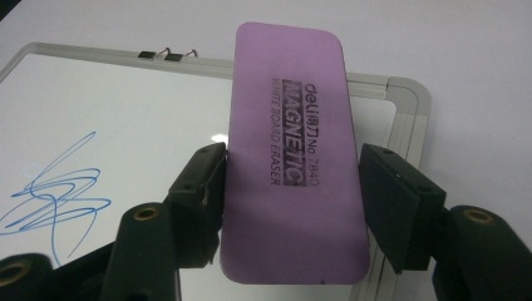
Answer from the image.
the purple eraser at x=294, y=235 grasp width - 1.8 in
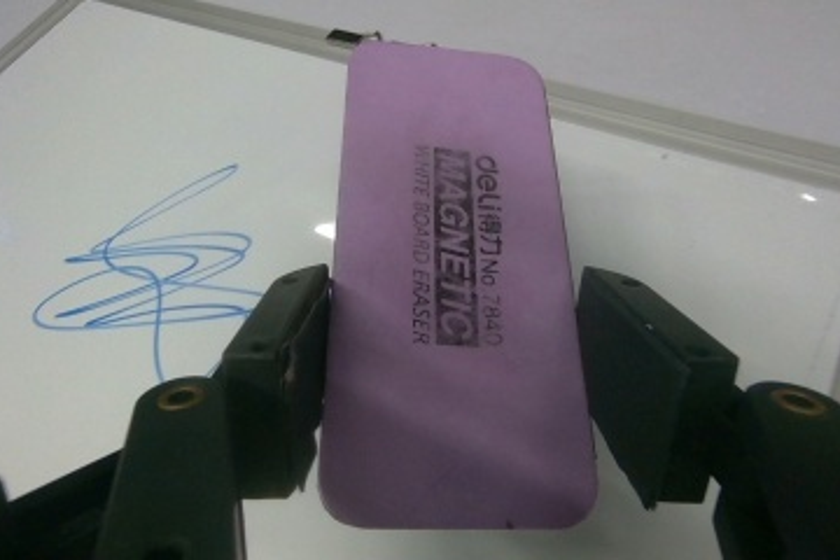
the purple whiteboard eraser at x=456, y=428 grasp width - 1.8 in
